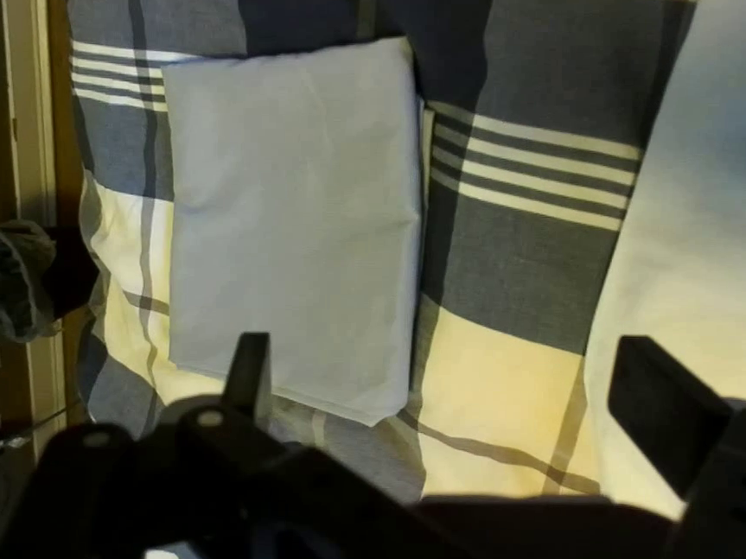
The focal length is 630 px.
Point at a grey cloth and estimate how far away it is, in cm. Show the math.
Position in the image: (296, 146)
Endpoints: (290, 55), (298, 401)
Size in pixels = sqrt((298 - 290)^2 + (401 - 55)^2) = 346 px
Actual size: about 20.1 cm
Depth = focal length * actual size / size in pixels = 630 * 20.1 / 346 = 36.6 cm
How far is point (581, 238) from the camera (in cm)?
28.4
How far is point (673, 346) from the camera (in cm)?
25.2
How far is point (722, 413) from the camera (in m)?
0.123
